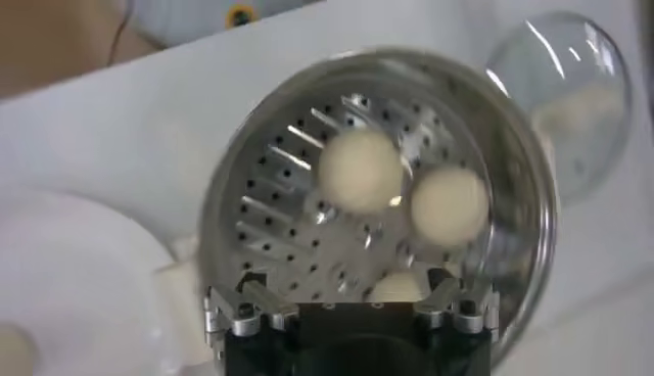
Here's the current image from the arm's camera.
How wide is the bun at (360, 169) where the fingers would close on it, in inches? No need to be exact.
3in
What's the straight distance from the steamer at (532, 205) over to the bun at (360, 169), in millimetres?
164mm
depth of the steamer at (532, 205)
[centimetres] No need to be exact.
31cm
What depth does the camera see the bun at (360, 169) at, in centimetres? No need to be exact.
28cm
